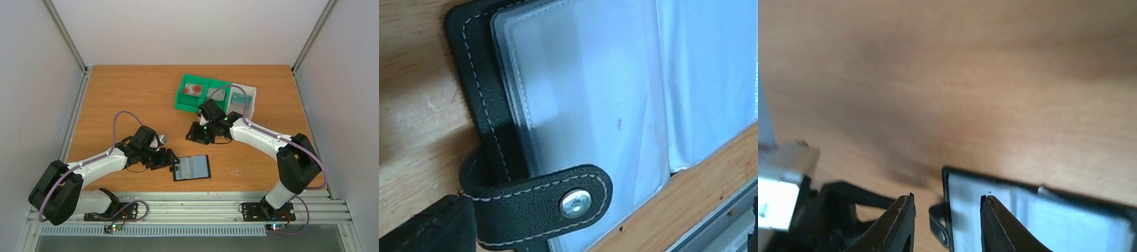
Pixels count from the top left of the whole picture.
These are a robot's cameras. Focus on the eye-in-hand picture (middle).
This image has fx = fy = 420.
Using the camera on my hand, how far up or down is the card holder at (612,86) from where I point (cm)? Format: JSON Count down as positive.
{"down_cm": -0.4}
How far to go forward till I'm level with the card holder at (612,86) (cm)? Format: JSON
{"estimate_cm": 5.8}
